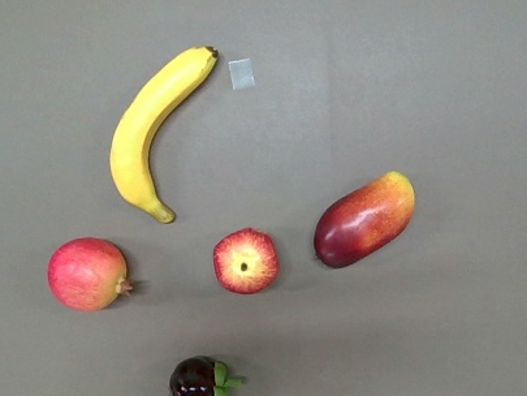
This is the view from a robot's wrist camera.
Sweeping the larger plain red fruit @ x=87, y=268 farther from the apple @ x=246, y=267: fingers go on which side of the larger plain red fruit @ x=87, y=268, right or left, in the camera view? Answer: right
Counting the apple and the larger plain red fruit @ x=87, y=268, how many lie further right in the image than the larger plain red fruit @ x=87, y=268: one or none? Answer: one
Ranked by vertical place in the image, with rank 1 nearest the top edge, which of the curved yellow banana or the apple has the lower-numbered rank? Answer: the curved yellow banana
